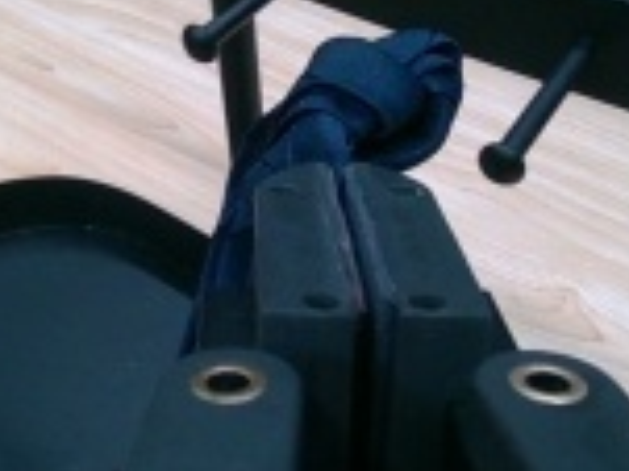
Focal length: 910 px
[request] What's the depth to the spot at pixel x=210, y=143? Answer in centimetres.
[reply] 45.2
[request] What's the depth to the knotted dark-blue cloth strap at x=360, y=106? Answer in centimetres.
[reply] 14.4
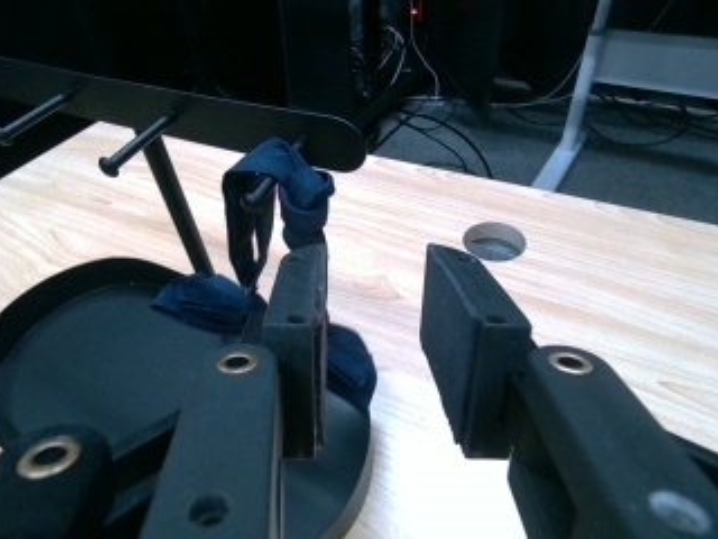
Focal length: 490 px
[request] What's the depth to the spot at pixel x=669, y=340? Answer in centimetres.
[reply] 32.1
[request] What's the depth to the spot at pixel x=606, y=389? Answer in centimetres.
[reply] 6.5
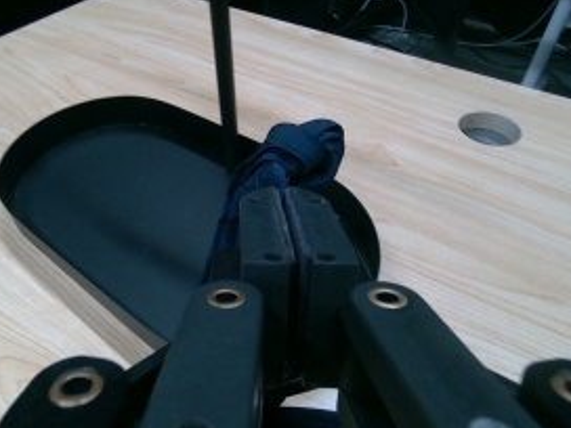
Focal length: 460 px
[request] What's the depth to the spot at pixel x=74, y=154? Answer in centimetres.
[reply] 37.0
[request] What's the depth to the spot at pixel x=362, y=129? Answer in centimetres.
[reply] 40.0
